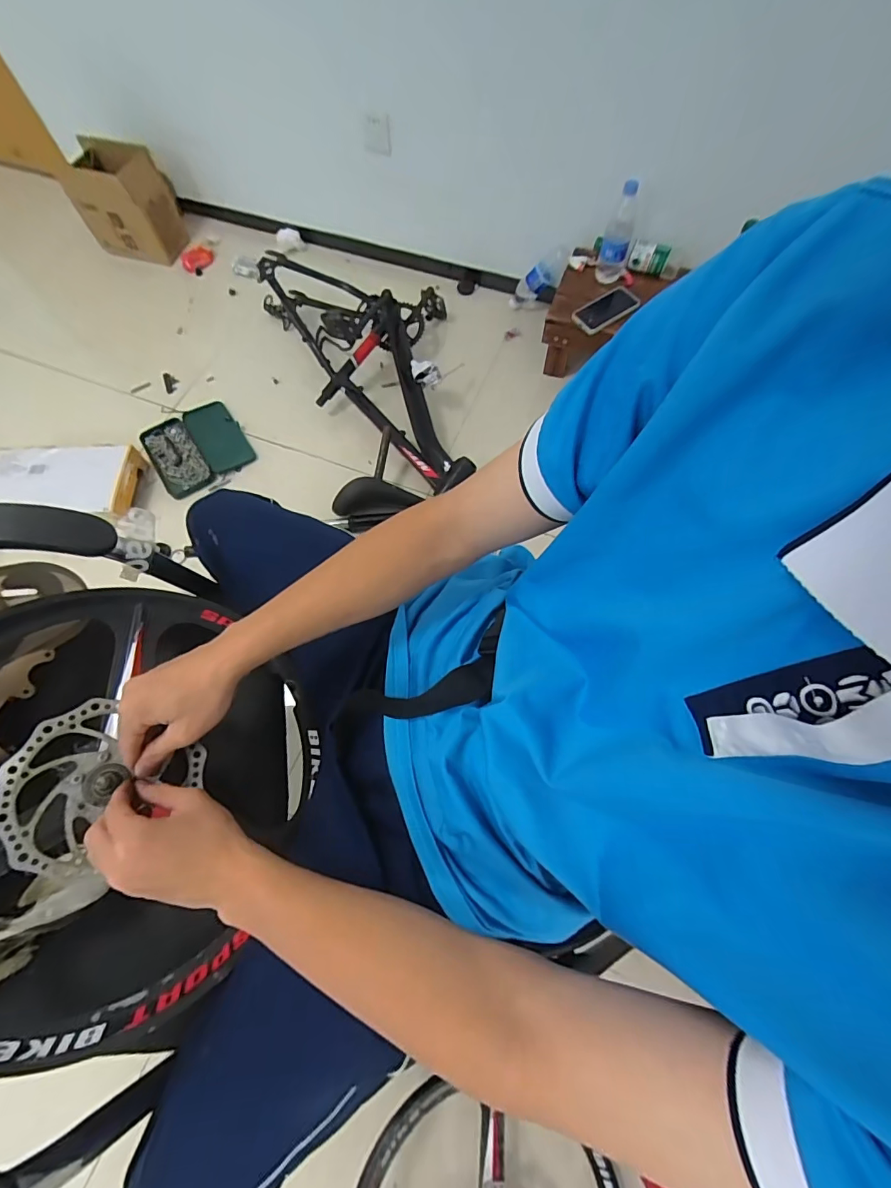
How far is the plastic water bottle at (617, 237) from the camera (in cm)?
114.3
